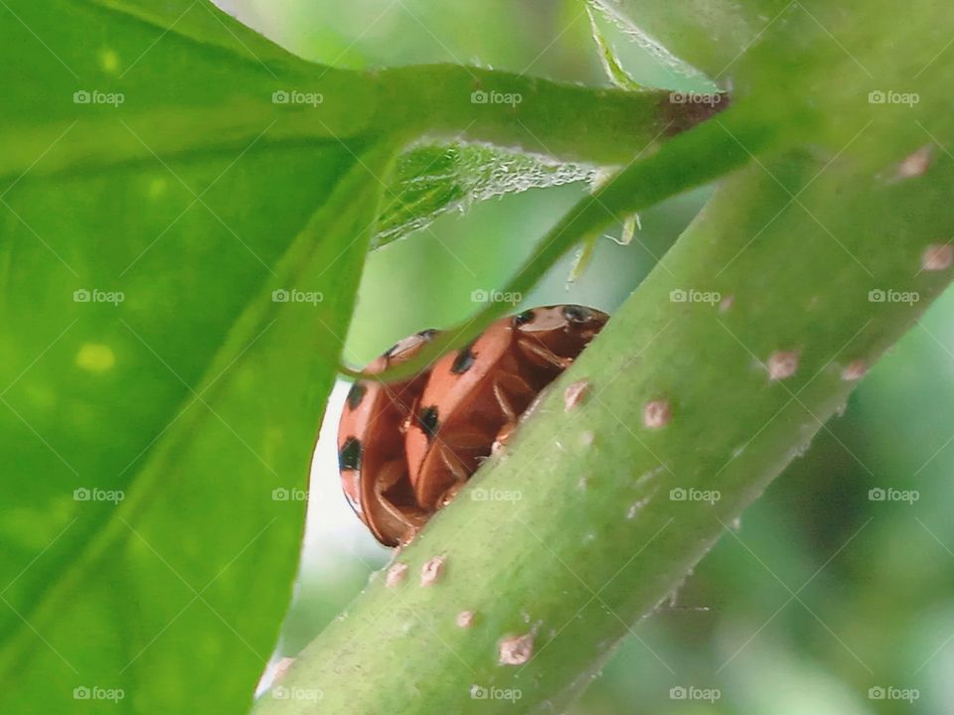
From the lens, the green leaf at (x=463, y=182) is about 0.05 metres away.
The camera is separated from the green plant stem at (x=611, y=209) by 0.04 metres.
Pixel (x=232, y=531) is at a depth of 0.04 metres.
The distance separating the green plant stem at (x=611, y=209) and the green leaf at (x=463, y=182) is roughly 0.01 metres.
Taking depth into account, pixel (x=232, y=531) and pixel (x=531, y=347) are 0.02 metres apart.
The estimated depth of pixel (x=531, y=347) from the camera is 0.06 metres.
